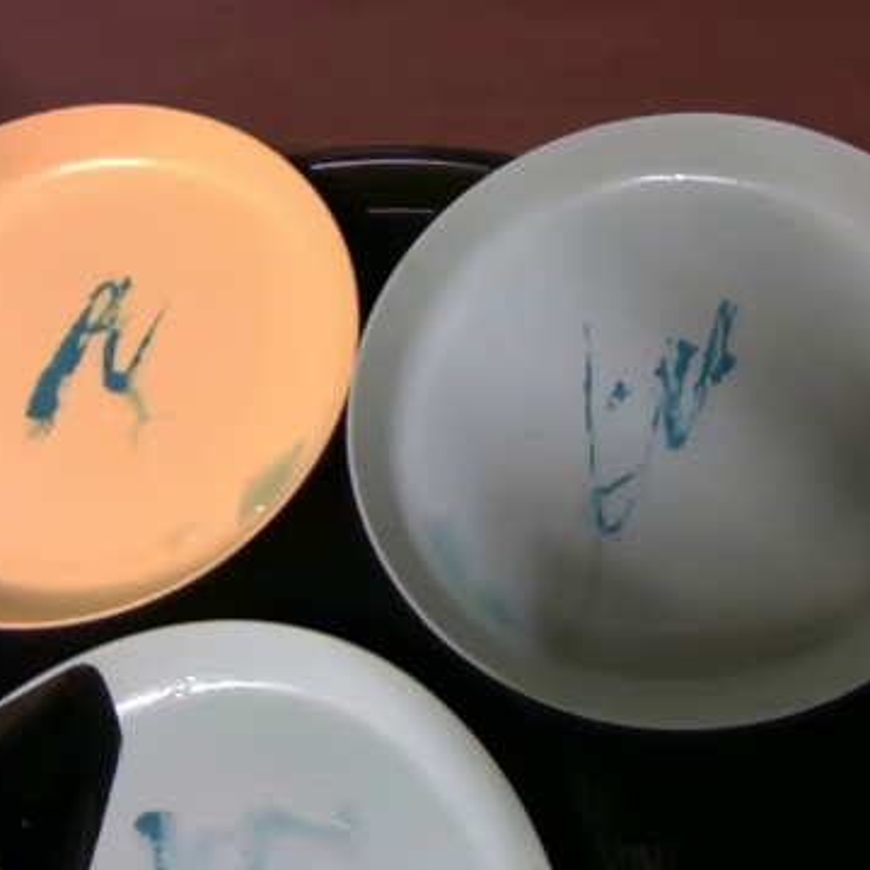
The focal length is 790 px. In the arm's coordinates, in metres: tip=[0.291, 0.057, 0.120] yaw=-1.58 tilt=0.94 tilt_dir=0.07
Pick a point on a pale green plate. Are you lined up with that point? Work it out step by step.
Pale green plate: pixel (692, 421)
Going straight down, the gripper lands at: (528, 797)
Gap right in the image ≈ 0.050 m
Gap up in the image ≈ 0.096 m
Image right, in the arm's axes = (cos(yaw), sin(yaw)) = (cos(-1.58), sin(-1.58)) = (-0.009, -1.000)
Image up, in the arm's axes = (-sin(yaw), cos(yaw)) = (1.000, -0.009)
Move = gap right · image right + gap up · image up = 0.050 · (-0.009, -1.000) + 0.096 · (1.000, -0.009) = (0.096, -0.051) m
Goal = tip + move = (0.291, 0.057) + (0.096, -0.051) = (0.387, 0.006) m
Distance to move = √(0.096² + (-0.051)²) = 0.109 m
Lined up (within 0.02 m)? 0.109 ≥ 0.02, so no
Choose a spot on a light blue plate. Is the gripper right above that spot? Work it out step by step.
Light blue plate: pixel (271, 762)
Going straight down, the gripper lands at: (528, 797)
Gap right in the image ≈ -0.067 m
Gap up in the image ≈ 0.007 m
Image right, in the arm's axes = (cos(yaw), sin(yaw)) = (cos(-1.58), sin(-1.58)) = (-0.009, -1.000)
Image up, in the arm's axes = (-sin(yaw), cos(yaw)) = (1.000, -0.009)
Move = gap right · image right + gap up · image up = -0.067 · (-0.009, -1.000) + 0.007 · (1.000, -0.009) = (0.008, 0.067) m
Goal = tip + move = (0.291, 0.057) + (0.008, 0.067) = (0.299, 0.124) m
Distance to move = √(0.008² + 0.067²) = 0.067 m
Lined up (within 0.02 m)? 0.067 ≥ 0.02, so no
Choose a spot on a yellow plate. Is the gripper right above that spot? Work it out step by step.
Yellow plate: pixel (71, 363)
Going straight down, the gripper lands at: (528, 797)
Gap right in the image ≈ -0.148 m
Gap up in the image ≈ 0.130 m
Image right, in the arm's axes = (cos(yaw), sin(yaw)) = (cos(-1.58), sin(-1.58)) = (-0.009, -1.000)
Image up, in the arm's axes = (-sin(yaw), cos(yaw)) = (1.000, -0.009)
Move = gap right · image right + gap up · image up = -0.148 · (-0.009, -1.000) + 0.130 · (1.000, -0.009) = (0.131, 0.147) m
Goal = tip + move = (0.291, 0.057) + (0.131, 0.147) = (0.422, 0.204) m
Distance to move = √(0.131² + 0.147²) = 0.197 m
Lined up (within 0.02 m)? 0.197 ≥ 0.02, so no
